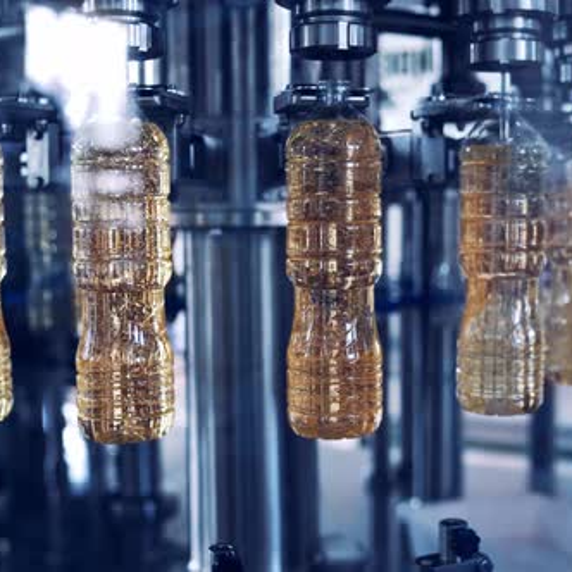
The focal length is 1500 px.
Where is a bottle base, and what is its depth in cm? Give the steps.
Location: (126, 429)
Opposite edges: (83, 431), (173, 424)
Size in pixels = √((173 - 83)² + (431 - 424)²) = 90 px
Real size ≈ 7.1 cm
Distance = focal length · real size / size in pixels = 1500 · 7.1 / 90 = 118.3 cm
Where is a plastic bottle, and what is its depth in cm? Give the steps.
Location: (335, 269)
Opposite edges: (335, 83), (335, 438)
Size in pixels = 438 - 83 = 355 px
Real size ≈ 28.9 cm
Distance = focal length · real size / size in pixels = 1500 · 28.9 / 355 = 122.1 cm
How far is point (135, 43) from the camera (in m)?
1.149
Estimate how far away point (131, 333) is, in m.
1.170
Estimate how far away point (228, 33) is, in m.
1.359
